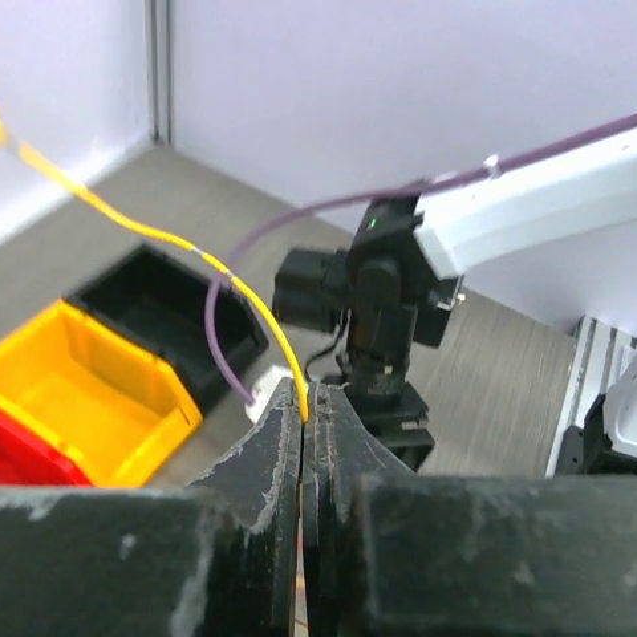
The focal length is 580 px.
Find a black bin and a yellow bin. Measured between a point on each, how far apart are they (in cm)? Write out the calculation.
Black bin: pixel (145, 297), depth ≈ 69.1 cm
Yellow bin: pixel (97, 397), depth ≈ 59.4 cm
Offset in the image plane ≈ 10.9 cm
Depth offset = 69.1 − 59.4 = 9.7 cm
Total distance = √(offset in the image plane² + depth offset²) = √(10.9² + 9.7²) = 14.6 cm
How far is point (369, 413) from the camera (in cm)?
50.2
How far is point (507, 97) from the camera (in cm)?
68.8
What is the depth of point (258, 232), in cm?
78.7
